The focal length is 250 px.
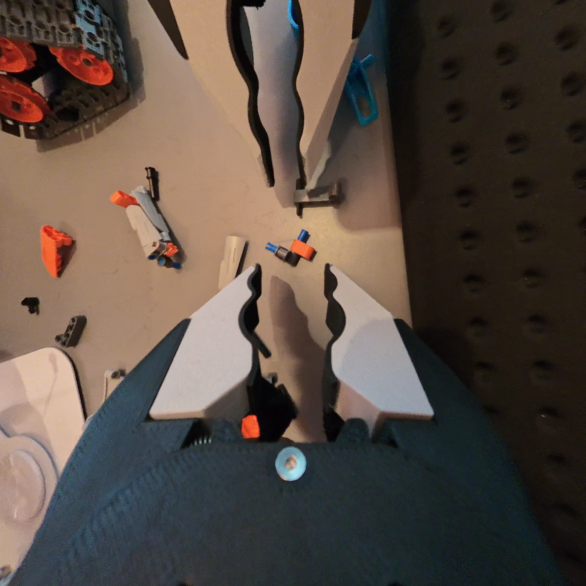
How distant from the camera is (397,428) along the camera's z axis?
59 millimetres

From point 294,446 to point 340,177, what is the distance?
0.154 m

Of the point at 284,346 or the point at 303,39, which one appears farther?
the point at 284,346

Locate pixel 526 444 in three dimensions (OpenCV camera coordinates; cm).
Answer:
(11.0, 7.1, 11.6)

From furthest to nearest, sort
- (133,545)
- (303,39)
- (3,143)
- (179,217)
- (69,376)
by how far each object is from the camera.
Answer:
(3,143) > (69,376) > (179,217) > (303,39) > (133,545)

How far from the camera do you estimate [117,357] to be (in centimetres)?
20.6

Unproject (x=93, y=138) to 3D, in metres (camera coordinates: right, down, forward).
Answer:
(-0.172, -0.133, 0.212)

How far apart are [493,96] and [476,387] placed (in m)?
0.142

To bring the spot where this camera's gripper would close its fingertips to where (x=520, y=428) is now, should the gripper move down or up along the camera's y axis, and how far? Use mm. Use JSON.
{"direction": "down", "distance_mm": 79}

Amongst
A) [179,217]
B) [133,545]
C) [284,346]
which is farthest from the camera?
[179,217]

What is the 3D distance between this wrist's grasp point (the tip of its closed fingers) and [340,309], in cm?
6.1

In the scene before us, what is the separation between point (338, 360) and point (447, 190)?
0.109 m

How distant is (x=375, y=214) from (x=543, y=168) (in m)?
0.076

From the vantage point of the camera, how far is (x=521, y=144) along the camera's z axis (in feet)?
0.382

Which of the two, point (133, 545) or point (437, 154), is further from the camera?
point (437, 154)

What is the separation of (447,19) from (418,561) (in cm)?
20.7

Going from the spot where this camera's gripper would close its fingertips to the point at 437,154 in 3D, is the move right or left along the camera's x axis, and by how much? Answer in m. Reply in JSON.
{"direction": "right", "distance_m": 0.074}

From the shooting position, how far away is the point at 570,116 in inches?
4.39

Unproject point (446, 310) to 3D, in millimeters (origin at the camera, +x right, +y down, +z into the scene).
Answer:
(79, 9, 126)

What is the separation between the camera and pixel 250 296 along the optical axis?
10.5cm

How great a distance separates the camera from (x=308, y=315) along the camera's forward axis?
6.48 inches

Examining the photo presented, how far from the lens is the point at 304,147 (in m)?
0.121

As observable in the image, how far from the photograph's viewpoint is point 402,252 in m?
0.150

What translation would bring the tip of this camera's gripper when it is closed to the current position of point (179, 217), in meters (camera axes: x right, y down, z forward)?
(-0.088, -0.043, 0.039)

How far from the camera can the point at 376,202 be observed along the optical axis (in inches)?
6.03

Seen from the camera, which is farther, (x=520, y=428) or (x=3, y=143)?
(x=3, y=143)

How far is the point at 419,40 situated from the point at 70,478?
0.217 meters
